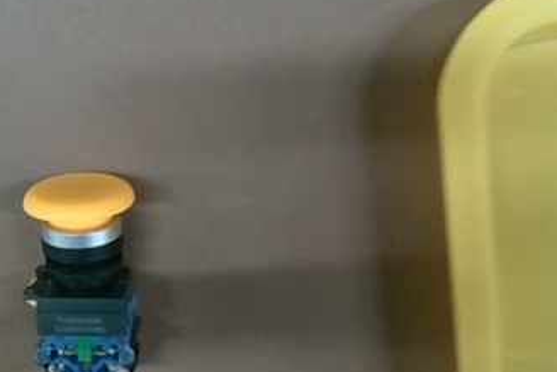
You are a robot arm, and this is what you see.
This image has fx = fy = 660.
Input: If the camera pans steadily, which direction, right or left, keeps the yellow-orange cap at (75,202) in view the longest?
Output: Left.
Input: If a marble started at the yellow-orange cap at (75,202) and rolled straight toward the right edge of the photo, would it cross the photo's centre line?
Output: Yes.
